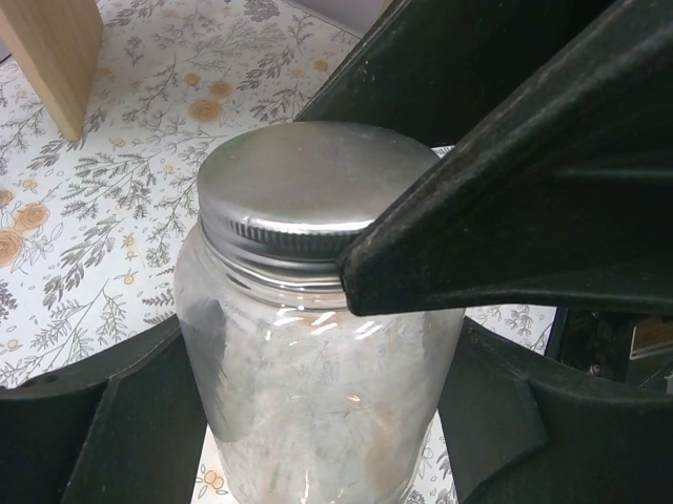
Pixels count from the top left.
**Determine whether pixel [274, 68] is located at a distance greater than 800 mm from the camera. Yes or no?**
No

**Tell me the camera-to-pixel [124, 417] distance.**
About 77 mm

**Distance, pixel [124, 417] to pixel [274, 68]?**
About 551 mm

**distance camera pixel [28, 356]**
About 355 mm

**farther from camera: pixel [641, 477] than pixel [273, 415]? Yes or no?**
No

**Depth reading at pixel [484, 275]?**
About 67 mm

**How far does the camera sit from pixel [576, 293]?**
About 70 mm

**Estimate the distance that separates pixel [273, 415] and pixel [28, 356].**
About 366 mm

